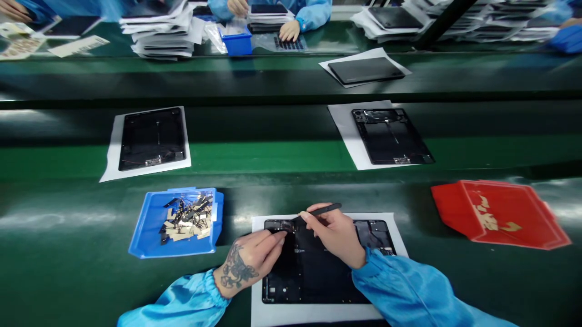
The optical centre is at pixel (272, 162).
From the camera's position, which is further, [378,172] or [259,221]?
[378,172]

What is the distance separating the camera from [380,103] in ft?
1.474

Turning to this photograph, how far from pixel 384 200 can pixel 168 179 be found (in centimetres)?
49.6

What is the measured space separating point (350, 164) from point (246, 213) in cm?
28.9

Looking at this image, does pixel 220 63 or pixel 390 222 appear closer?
pixel 390 222

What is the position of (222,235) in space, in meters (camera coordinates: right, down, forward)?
(-0.100, 0.194, 0.287)

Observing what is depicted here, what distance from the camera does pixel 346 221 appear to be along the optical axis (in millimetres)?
228

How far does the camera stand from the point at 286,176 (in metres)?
0.341

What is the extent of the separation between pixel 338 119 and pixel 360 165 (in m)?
0.192

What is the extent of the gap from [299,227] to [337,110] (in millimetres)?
435

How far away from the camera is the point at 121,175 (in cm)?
35.2

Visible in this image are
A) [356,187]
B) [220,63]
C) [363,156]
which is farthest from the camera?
[220,63]

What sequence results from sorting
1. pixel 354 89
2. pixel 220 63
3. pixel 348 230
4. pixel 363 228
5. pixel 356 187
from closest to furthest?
pixel 348 230, pixel 363 228, pixel 356 187, pixel 220 63, pixel 354 89

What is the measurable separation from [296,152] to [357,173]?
0.523 ft

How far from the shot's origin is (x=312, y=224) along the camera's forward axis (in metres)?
0.244

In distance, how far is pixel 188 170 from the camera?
1.170ft

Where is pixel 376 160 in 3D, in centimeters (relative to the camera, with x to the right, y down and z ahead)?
(26.3, -0.5, 36.6)

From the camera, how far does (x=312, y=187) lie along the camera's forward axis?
0.327 metres

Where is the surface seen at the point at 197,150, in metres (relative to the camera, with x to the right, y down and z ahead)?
(-0.203, -0.041, 0.389)

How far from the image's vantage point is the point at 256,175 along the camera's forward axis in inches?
13.52

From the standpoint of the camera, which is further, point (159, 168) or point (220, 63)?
point (220, 63)

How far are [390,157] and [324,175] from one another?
7.53 inches

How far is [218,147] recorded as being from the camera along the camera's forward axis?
15.57 inches
